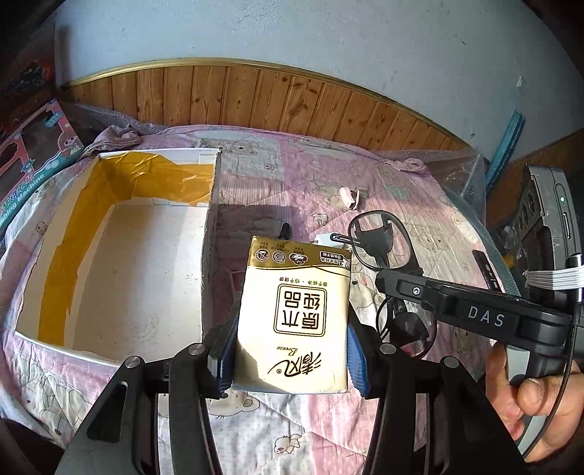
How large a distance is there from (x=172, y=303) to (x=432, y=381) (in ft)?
0.994

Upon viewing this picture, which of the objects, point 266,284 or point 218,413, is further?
point 218,413

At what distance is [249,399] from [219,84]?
0.704 metres

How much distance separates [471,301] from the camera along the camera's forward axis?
3.03 inches

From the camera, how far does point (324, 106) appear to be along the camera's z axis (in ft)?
1.908

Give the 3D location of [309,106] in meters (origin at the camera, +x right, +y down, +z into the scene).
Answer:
(0.053, -0.425, 0.578)

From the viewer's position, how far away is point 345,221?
0.464m

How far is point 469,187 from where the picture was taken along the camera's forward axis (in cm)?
78.1

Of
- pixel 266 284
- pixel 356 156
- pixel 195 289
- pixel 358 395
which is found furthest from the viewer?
pixel 356 156

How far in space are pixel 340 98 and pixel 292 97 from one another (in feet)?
0.484

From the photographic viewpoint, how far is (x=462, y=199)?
31.14 inches

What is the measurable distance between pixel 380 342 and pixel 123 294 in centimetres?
32.8

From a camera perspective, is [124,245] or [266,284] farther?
[124,245]

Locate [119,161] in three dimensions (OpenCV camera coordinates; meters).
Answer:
(-0.286, -0.143, 0.270)

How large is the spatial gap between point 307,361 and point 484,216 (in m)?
1.160

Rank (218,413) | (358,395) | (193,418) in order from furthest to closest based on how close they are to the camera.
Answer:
(358,395) → (218,413) → (193,418)

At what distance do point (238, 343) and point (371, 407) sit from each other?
0.886ft

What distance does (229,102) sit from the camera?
53.3 centimetres

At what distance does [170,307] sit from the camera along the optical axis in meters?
0.265

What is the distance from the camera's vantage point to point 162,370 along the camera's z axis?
0.064 m

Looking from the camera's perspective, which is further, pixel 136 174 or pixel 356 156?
pixel 356 156

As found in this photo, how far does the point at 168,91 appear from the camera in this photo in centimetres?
45.4

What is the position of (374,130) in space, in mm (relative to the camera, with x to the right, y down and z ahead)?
(284, -403, 658)
